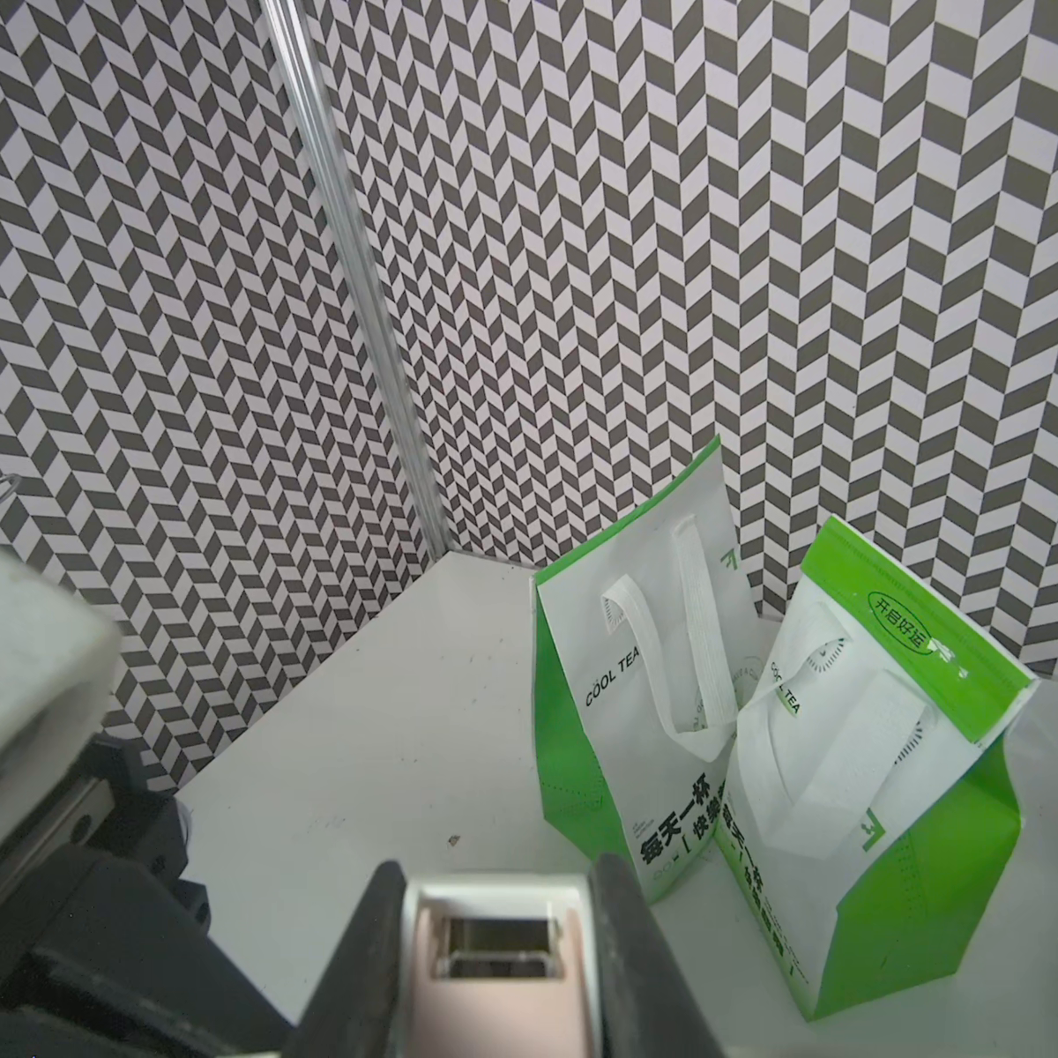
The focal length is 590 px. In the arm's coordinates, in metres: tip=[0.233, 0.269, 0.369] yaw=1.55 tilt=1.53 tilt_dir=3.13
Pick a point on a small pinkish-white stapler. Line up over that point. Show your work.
Small pinkish-white stapler: pixel (497, 953)
Spot straight below the gripper: (492, 891)
Gap right in the picture ≈ 0.001 m
Gap up in the picture ≈ -0.012 m
Picture right, in the arm's axes = (cos(yaw), sin(yaw)) = (cos(1.55), sin(1.55)) = (0.021, 1.000)
Picture up, in the arm's axes = (-sin(yaw), cos(yaw)) = (-1.000, 0.021)
Move = gap right × picture right + gap up × picture up = 0.001 × (0.021, 1.000) + (-0.012) × (-1.000, 0.021) = (0.012, 0.001) m
Target = tip + move = (0.233, 0.269) + (0.012, 0.001) = (0.245, 0.270) m
Length of the move = √(0.012² + 0.001²) = 0.012 m
Lined up before the move (within 0.02 m)? 0.012 < 0.02, so yes
